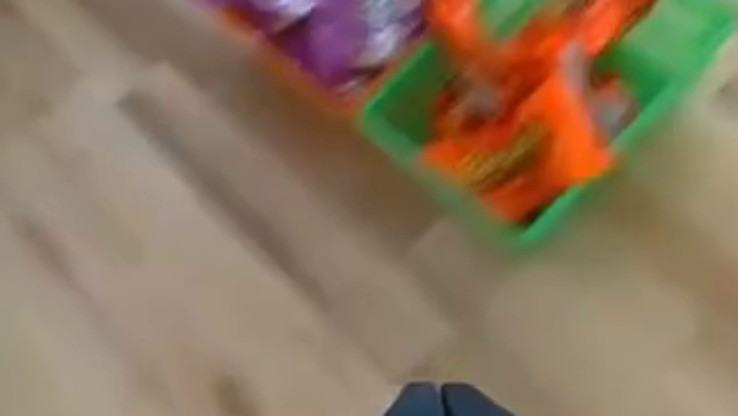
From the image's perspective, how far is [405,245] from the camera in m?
0.405

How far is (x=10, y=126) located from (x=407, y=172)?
11.60 inches

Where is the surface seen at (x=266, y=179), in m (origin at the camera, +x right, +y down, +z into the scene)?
(-0.061, -0.016, 0.450)

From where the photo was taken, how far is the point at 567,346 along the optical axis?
1.170 feet

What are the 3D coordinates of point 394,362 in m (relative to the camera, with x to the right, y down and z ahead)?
(0.013, 0.080, 0.378)

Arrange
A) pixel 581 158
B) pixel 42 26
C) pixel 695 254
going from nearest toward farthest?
pixel 581 158 → pixel 695 254 → pixel 42 26

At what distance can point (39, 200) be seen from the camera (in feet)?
1.623

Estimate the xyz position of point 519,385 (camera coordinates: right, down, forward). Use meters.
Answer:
(0.074, 0.087, 0.355)

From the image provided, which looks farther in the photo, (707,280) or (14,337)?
(14,337)

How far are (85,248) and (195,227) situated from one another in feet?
0.248

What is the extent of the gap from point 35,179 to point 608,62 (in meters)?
0.368

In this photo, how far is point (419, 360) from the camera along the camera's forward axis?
375 mm

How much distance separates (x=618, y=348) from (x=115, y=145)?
1.109ft

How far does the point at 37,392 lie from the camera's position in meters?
0.431

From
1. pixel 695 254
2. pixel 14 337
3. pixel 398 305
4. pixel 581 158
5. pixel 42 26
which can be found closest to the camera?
pixel 581 158

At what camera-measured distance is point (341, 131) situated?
0.449 metres

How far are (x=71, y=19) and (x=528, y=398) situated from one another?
0.426m

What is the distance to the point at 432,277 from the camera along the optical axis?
393 millimetres

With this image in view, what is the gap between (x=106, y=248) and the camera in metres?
0.461

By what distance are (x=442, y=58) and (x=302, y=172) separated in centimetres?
11.0

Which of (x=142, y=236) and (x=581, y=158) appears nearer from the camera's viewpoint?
(x=581, y=158)

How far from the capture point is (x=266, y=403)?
388 mm

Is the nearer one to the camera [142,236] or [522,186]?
[522,186]
